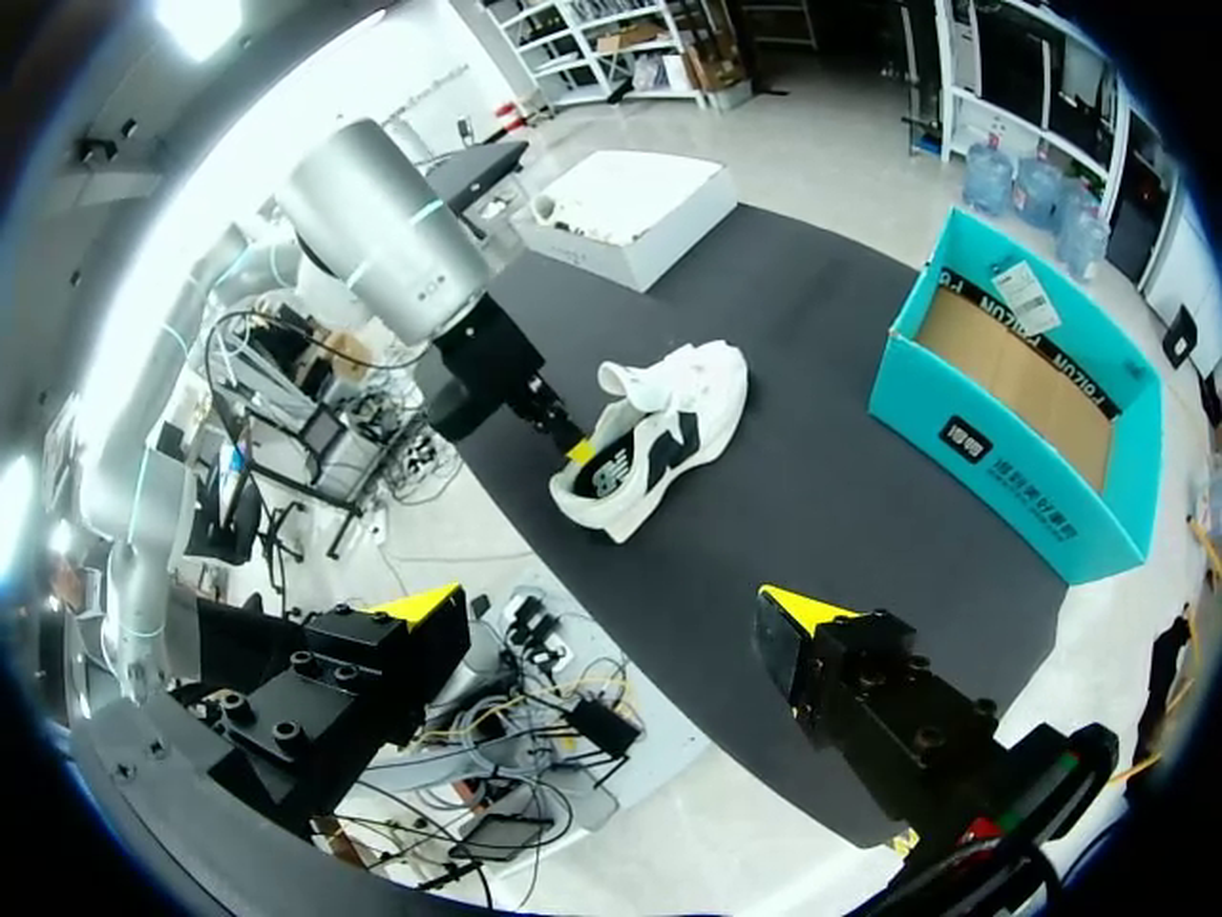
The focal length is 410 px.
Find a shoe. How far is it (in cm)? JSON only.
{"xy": [650, 430], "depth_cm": 42.1}
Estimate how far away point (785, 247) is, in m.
0.576
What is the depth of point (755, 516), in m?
0.442
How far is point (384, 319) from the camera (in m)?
0.257
